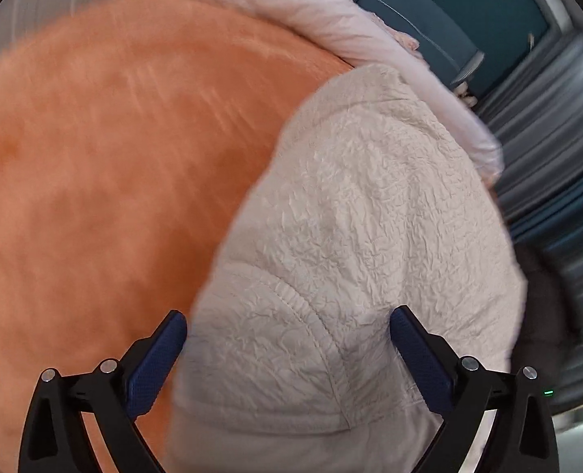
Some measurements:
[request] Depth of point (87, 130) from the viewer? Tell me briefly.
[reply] Around 175 mm.
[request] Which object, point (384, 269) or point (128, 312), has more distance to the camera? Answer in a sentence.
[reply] It would be point (128, 312).
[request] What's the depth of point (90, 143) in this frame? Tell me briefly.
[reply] Roughly 174 mm.
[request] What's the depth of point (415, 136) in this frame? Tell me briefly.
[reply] 144 mm.
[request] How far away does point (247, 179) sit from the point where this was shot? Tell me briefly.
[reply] Looks like 249 mm.
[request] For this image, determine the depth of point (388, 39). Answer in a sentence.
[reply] It's roughly 593 mm from the lens.
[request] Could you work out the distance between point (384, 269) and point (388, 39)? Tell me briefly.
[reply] About 861 mm.
